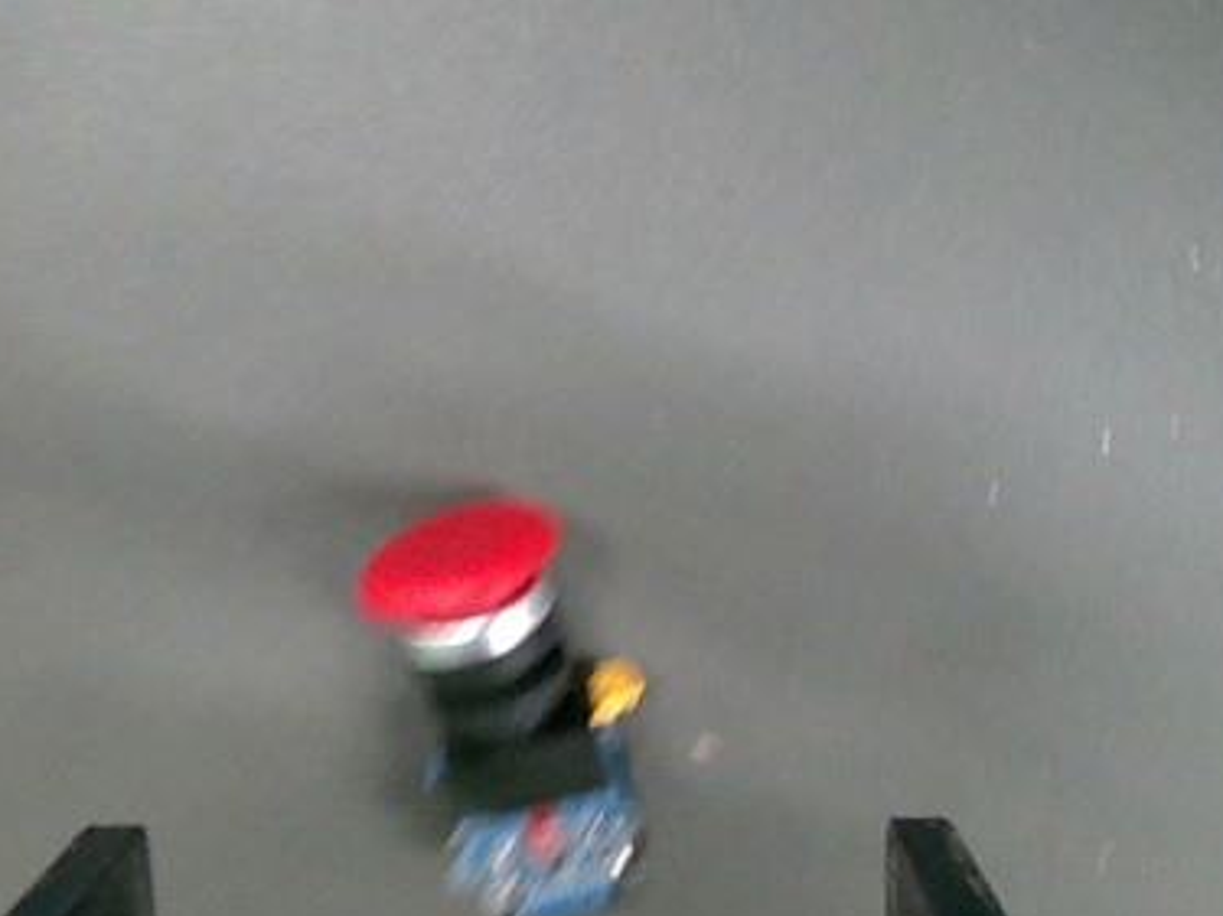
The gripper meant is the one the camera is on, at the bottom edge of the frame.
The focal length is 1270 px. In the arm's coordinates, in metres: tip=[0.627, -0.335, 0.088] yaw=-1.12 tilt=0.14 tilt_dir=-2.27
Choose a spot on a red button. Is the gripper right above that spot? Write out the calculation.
Red button: pixel (500, 709)
Where the gripper would land: (524, 682)
Error right in the picture ≈ -0.004 m
Error up in the picture ≈ -0.005 m
Picture right, in the arm's axes = (cos(yaw), sin(yaw)) = (cos(-1.12), sin(-1.12)) = (0.436, -0.900)
Picture up, in the arm's axes = (-sin(yaw), cos(yaw)) = (0.900, 0.436)
Move = error right × picture right + error up × picture up = -0.004 × (0.436, -0.900) + (-0.005) × (0.900, 0.436) = (-0.006, 0.001) m
Goal = tip + move = (0.627, -0.335) + (-0.006, 0.001) = (0.621, -0.334) m
Distance to move = √((-0.006)² + 0.001²) = 0.006 m
Lined up (within 0.02 m)? 0.006 < 0.02, so yes
